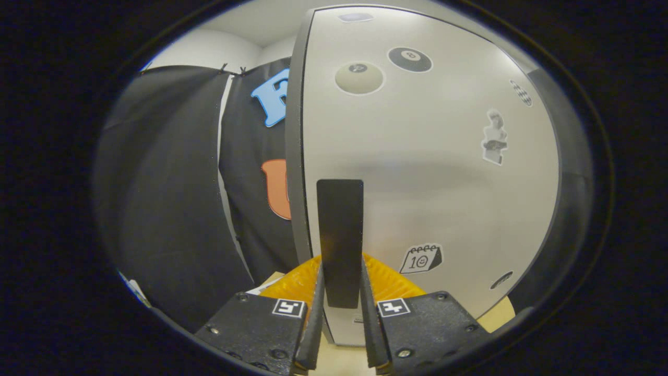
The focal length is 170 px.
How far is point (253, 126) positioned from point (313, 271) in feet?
2.990

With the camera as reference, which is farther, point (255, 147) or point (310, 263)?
point (255, 147)

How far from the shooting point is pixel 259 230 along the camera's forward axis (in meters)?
0.826

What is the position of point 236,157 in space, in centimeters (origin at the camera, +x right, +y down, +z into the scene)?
(-56.3, -20.7, 78.6)

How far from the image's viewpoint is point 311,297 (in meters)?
0.079

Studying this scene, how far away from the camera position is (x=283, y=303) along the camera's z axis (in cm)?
6.2

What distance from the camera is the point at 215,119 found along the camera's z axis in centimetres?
68.9

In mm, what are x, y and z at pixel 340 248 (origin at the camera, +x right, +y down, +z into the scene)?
(1, 50, 119)

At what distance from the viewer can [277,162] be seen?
0.760 metres

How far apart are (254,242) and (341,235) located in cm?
92.0

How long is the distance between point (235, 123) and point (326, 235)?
1001 millimetres

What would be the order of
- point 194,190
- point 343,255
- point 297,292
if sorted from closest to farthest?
point 297,292 < point 343,255 < point 194,190

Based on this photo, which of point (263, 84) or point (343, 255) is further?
point (263, 84)

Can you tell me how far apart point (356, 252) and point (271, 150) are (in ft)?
2.564

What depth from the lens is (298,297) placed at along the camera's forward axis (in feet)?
0.256

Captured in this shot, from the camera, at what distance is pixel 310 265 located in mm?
124

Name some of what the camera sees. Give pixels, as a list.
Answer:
- cabinet door (433, 172)

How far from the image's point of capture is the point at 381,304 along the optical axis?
0.209 ft
